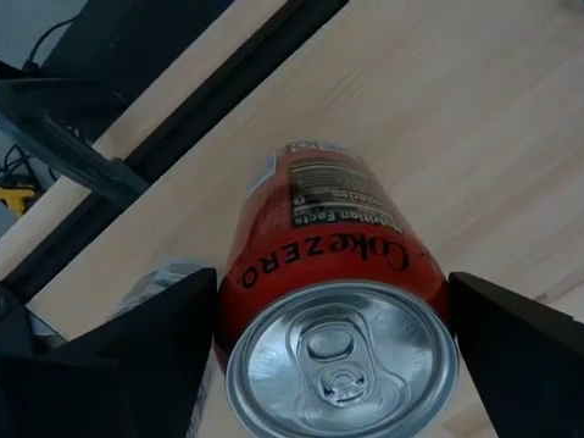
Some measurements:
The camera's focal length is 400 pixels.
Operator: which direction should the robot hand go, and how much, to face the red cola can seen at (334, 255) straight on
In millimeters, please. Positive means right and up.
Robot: [-4, 17]
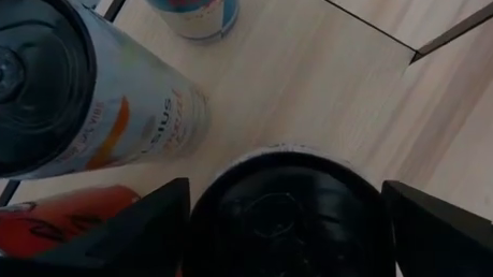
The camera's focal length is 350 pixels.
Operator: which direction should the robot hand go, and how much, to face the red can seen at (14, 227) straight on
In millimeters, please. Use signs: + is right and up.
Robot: [-107, -22]
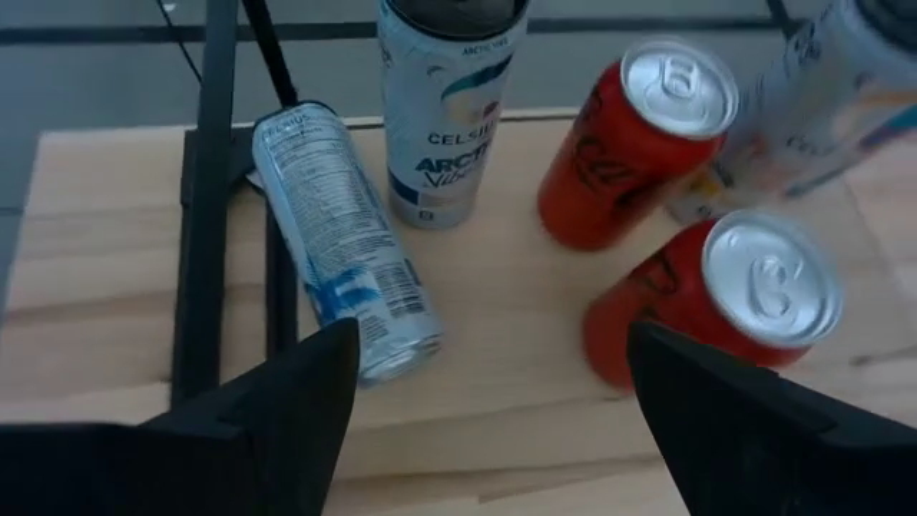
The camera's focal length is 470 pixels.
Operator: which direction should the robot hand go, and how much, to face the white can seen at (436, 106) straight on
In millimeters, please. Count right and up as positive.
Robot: [-20, 51]
